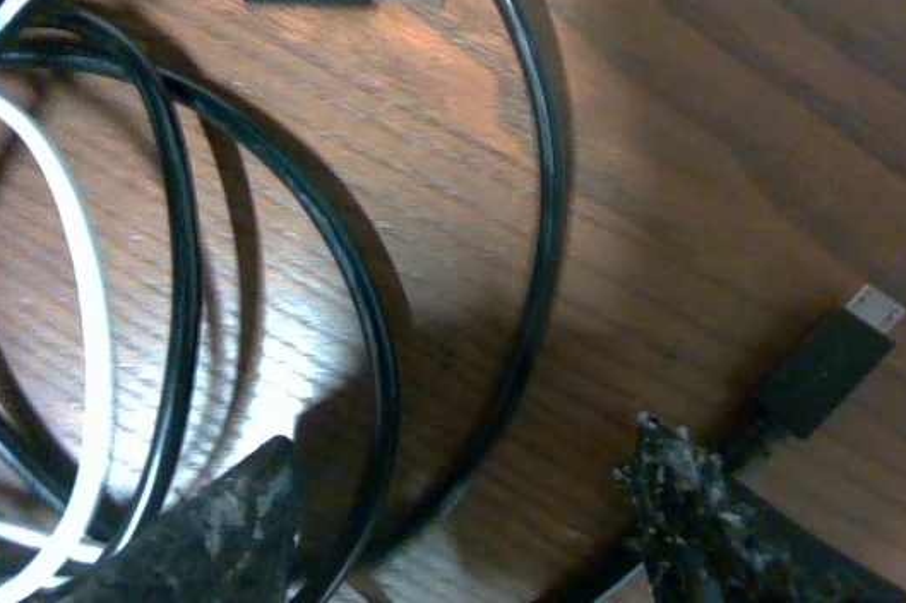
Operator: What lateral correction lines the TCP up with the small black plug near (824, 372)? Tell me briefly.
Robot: Should be 6.2 centimeters right.
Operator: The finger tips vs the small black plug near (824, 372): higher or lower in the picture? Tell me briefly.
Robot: The finger tips are lower in the picture.
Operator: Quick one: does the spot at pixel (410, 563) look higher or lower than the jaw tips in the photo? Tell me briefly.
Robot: The spot at pixel (410, 563) is lower in the photo.
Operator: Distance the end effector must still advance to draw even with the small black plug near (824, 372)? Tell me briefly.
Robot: The small black plug near (824, 372) is 0.6 centimeters ahead.
